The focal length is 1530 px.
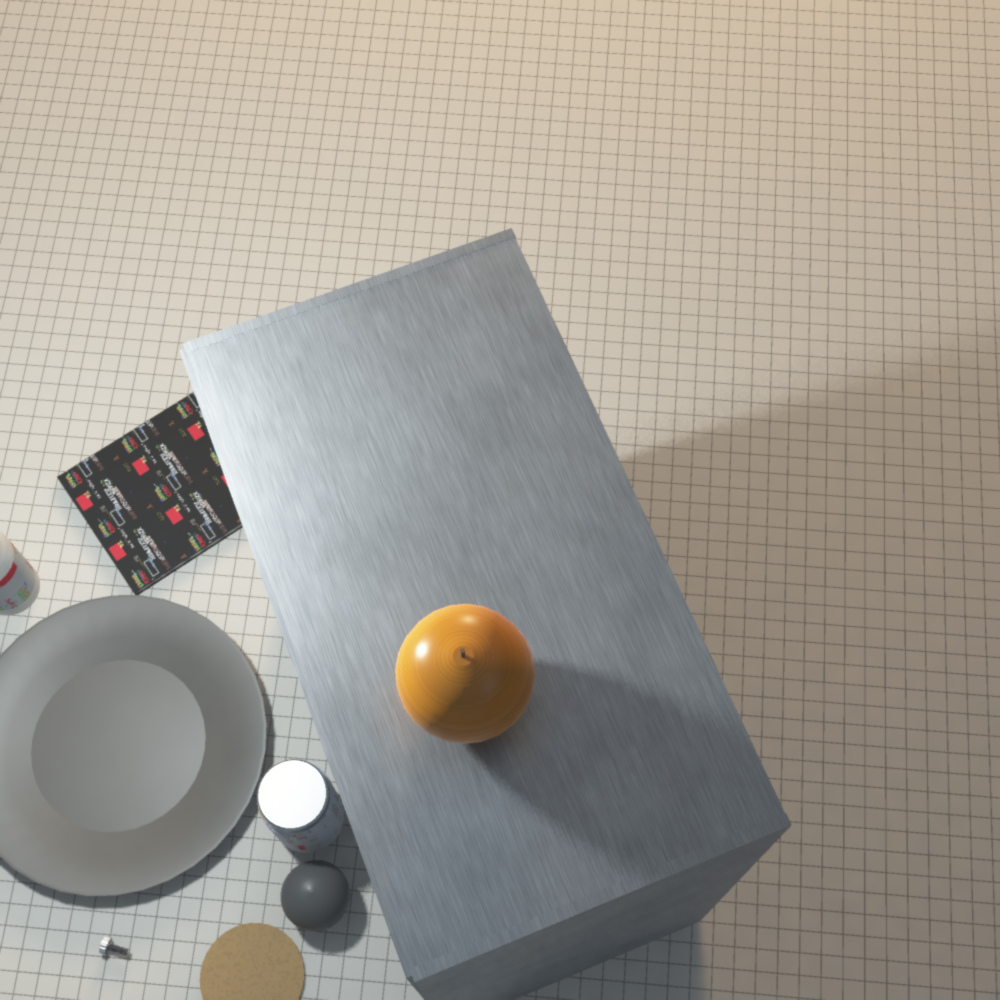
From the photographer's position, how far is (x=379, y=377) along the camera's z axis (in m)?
0.947

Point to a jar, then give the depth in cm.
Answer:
(300, 805), 120.5 cm

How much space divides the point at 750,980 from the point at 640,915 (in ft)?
1.020

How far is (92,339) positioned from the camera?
4.843 feet

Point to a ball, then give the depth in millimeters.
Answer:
(315, 895), 1224 millimeters

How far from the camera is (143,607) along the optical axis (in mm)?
1355

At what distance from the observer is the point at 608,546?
0.904m

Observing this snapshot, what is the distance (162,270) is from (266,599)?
361 millimetres

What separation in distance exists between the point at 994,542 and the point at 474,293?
0.649 metres

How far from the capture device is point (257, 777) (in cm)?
129.6

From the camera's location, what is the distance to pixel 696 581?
1378 mm

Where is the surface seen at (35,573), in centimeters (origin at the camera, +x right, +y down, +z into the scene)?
(-41.8, 6.6, 137.5)

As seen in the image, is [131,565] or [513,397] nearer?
[513,397]

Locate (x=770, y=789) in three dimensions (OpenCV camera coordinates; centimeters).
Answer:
(15.0, 16.1, 85.0)

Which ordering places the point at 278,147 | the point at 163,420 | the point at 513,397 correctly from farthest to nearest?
1. the point at 278,147
2. the point at 163,420
3. the point at 513,397

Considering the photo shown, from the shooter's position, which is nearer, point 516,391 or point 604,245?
point 516,391

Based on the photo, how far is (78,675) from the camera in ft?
4.421

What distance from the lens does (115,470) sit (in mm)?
1414

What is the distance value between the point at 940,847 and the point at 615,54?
0.855 m
